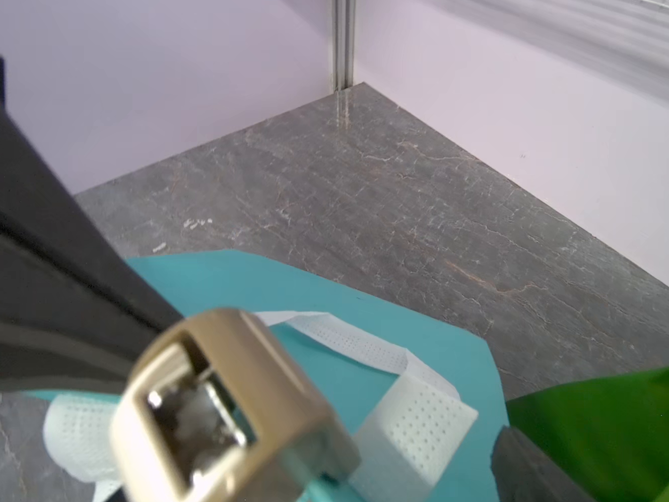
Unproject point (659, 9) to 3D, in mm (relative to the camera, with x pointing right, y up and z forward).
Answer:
(315, 218, 322)

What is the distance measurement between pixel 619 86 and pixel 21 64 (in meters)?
0.690

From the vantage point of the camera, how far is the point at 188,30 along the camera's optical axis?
503 millimetres

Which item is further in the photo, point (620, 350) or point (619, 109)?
point (619, 109)

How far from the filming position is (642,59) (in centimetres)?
34.6

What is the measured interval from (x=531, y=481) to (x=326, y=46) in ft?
2.339

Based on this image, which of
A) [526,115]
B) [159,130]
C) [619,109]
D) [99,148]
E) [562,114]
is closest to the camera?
[619,109]

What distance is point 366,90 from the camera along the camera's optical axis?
683 millimetres

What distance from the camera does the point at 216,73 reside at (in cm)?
55.7

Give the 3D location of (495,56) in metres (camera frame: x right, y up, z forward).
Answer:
(0.224, 0.250, 0.467)

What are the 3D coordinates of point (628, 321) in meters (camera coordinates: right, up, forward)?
(0.336, -0.076, 0.374)

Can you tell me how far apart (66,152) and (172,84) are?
17.2 centimetres

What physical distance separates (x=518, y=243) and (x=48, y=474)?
1.786 ft

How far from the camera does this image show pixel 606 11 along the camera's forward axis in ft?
1.163

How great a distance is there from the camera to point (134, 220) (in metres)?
0.474

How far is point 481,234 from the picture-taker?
0.455 metres

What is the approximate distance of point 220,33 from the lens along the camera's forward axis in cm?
53.2

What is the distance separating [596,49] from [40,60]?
0.650 meters

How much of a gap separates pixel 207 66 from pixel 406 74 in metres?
0.334

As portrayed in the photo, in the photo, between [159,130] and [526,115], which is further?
[159,130]

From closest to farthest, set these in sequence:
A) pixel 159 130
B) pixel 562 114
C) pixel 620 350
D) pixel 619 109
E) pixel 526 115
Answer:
pixel 620 350
pixel 619 109
pixel 562 114
pixel 526 115
pixel 159 130

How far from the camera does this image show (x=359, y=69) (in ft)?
2.294

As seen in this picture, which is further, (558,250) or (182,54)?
(182,54)
